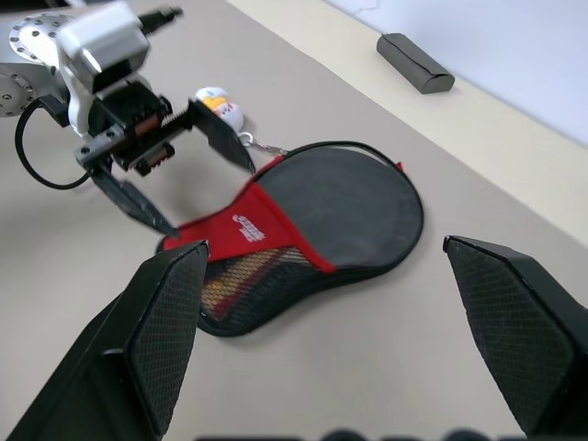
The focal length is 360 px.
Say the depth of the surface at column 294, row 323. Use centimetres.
It's 31.2 centimetres away.
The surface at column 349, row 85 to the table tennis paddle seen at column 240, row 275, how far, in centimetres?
About 38.7 centimetres apart.
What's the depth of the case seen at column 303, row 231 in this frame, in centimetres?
It's about 35.5 centimetres away.
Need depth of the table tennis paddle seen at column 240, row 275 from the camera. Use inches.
Depth: 12.2 inches.
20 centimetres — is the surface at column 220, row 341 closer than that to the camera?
no
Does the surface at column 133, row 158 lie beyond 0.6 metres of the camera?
no
